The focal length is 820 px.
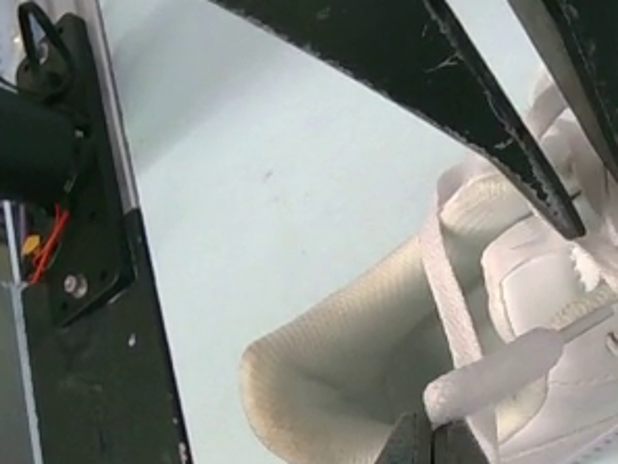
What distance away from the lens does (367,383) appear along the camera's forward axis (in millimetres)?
264

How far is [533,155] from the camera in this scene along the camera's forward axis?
0.16m

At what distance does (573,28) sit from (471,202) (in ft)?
0.25

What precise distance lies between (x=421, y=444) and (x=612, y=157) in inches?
3.10

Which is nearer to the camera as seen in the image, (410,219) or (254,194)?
(410,219)

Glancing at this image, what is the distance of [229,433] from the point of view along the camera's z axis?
0.41 m

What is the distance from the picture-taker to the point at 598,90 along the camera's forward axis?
0.15 meters

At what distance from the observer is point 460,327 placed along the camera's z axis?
0.22 m

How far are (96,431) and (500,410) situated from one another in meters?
0.32

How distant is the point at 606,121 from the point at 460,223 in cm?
6.9

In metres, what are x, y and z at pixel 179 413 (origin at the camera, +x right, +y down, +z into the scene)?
(-0.067, 0.095, 0.432)

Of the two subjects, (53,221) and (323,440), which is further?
(53,221)

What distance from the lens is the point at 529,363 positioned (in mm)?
138

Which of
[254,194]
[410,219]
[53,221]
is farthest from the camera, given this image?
[53,221]

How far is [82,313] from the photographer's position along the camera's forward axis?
49.9cm

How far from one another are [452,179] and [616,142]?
7.2 centimetres

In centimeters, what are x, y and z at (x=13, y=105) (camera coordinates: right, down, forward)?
(-16.1, -6.8, 49.3)

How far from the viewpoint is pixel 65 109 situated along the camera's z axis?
21.06 inches

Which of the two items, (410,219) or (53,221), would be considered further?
(53,221)

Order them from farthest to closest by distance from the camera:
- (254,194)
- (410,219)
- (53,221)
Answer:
(53,221), (254,194), (410,219)

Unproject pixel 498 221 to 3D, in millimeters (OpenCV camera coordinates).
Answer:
(49, -3, 209)

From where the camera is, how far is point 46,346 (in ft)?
1.72

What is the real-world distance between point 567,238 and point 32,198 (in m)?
0.40
